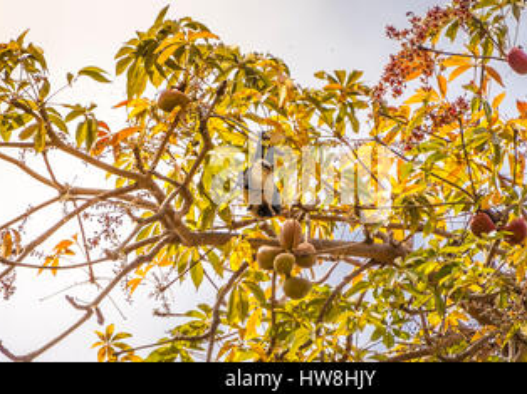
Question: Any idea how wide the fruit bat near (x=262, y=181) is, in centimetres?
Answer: 8.0 centimetres.

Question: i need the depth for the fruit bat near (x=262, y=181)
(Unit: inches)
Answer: 93.4 inches.

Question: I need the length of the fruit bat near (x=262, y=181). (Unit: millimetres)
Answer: 211 millimetres.

